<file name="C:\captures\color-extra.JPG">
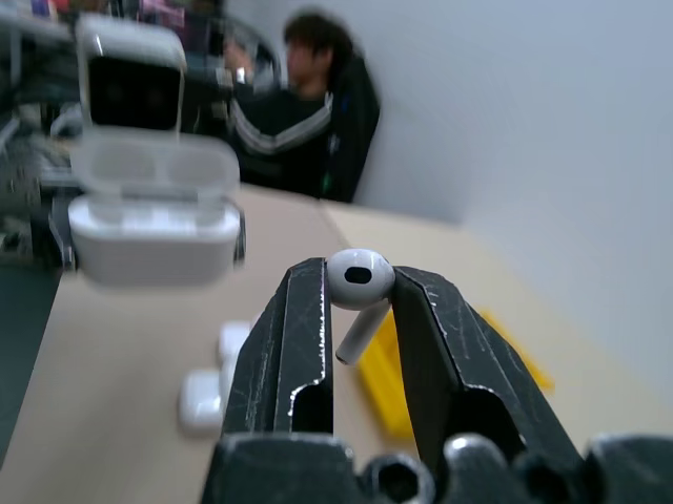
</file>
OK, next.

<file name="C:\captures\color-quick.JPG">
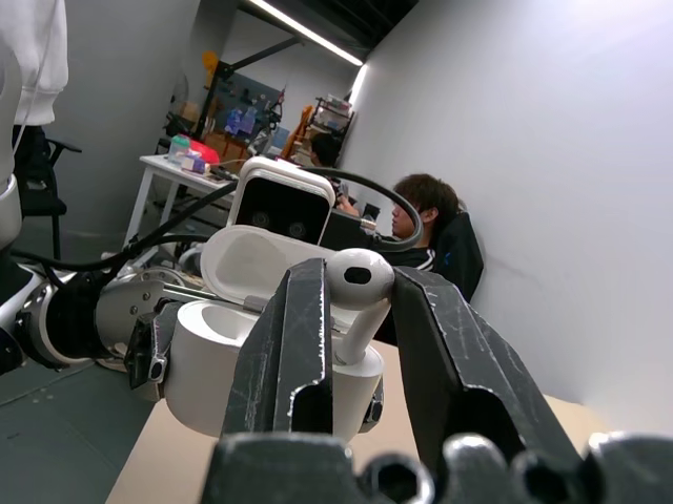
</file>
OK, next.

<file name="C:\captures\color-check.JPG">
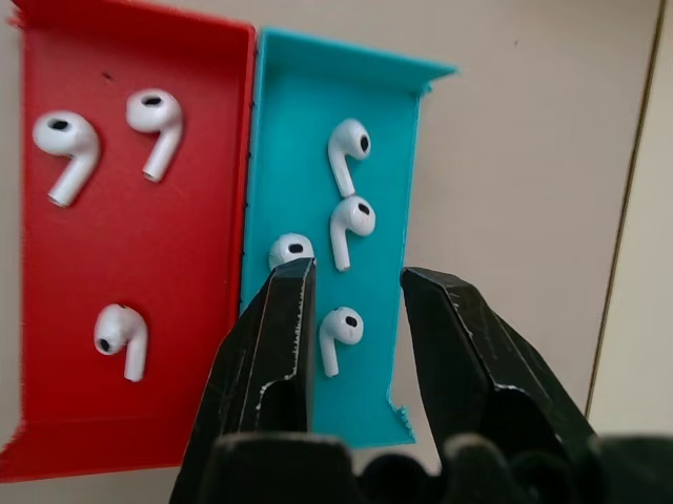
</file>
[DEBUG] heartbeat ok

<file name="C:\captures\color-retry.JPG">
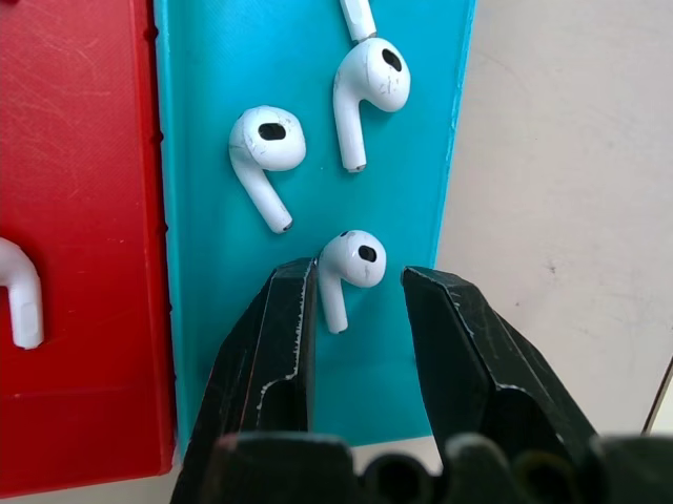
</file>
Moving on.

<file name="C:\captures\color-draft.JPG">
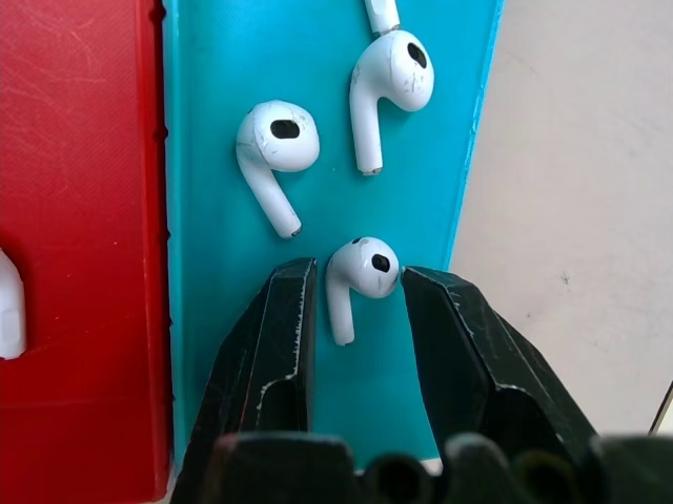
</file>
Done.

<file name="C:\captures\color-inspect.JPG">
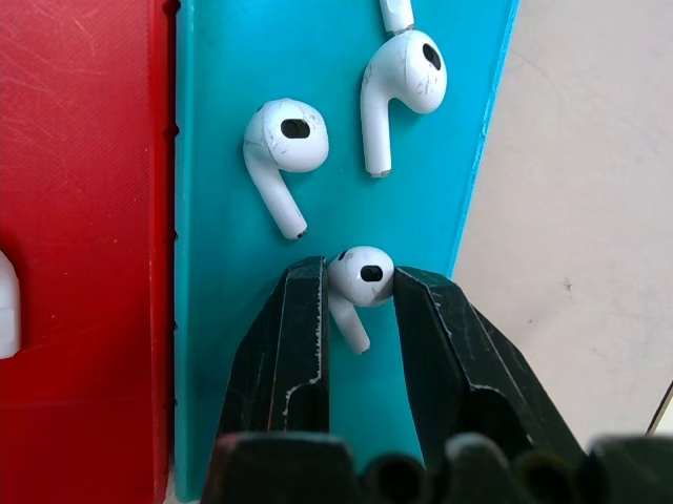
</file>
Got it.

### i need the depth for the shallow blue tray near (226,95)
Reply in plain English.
The estimated depth of the shallow blue tray near (226,95) from the camera is 0.08 m.

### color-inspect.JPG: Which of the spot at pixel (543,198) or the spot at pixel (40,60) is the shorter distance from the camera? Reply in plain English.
Looking at the spot at pixel (543,198) and the spot at pixel (40,60), the camera sits closer to the spot at pixel (40,60).

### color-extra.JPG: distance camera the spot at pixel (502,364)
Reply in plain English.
Seen from the camera, the spot at pixel (502,364) lies at a depth of 0.06 m.

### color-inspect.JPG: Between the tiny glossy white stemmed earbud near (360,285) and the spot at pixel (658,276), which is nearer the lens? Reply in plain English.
Measured from the camera, the closer of the spot at pixel (658,276) and the tiny glossy white stemmed earbud near (360,285) is the tiny glossy white stemmed earbud near (360,285).

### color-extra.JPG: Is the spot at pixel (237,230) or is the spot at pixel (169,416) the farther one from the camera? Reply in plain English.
Between the spot at pixel (237,230) and the spot at pixel (169,416), the object deeper in the scene is the spot at pixel (169,416).

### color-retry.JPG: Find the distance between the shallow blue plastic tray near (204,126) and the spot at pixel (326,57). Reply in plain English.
The distance from the shallow blue plastic tray near (204,126) to the spot at pixel (326,57) is 0.03 m.

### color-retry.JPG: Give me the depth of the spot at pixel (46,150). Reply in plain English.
The image puts the spot at pixel (46,150) at a depth of 0.09 m.

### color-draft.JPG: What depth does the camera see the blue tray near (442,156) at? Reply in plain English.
The distance from the camera to the blue tray near (442,156) is 0.11 m.

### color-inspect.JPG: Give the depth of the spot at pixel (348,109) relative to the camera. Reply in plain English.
From where the picture was taken, the spot at pixel (348,109) is about 0.09 m away.

